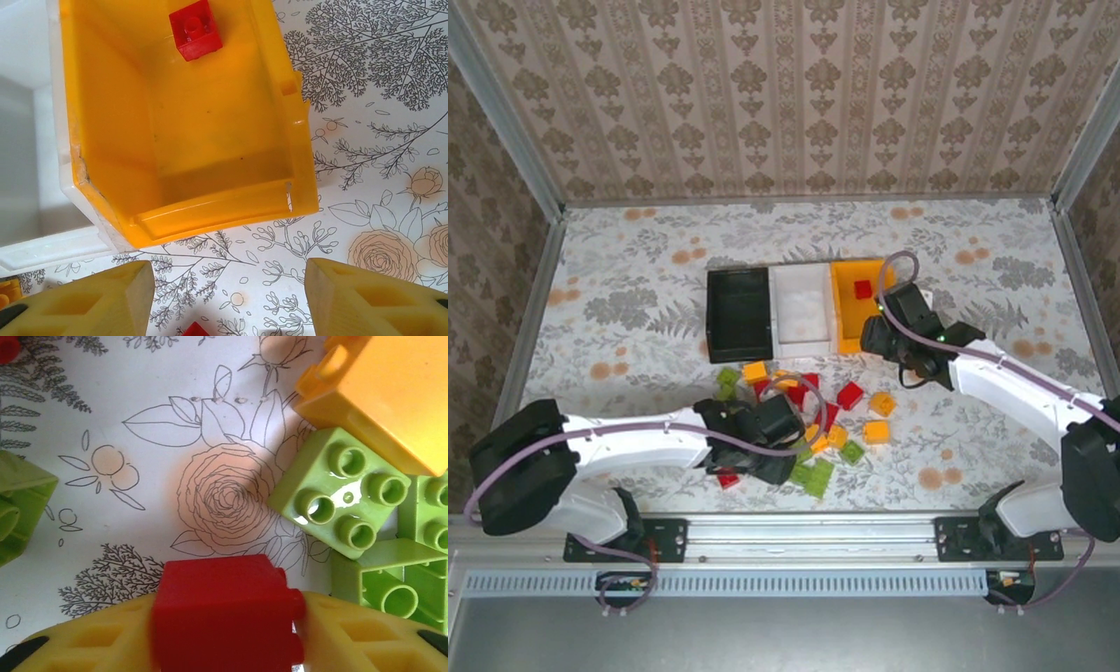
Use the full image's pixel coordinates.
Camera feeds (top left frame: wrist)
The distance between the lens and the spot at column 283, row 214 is 15.8 cm.
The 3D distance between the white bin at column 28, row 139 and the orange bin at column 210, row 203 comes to 19.6 cm.
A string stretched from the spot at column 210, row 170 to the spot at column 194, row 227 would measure 5.1 cm.
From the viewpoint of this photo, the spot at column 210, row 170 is 20.4 cm away.
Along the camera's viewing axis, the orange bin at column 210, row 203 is 15.8 cm out.
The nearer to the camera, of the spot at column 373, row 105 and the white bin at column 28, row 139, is the spot at column 373, row 105.
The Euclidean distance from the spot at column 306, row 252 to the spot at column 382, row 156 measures 8.0 cm.
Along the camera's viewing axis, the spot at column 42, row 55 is 22.1 cm out.
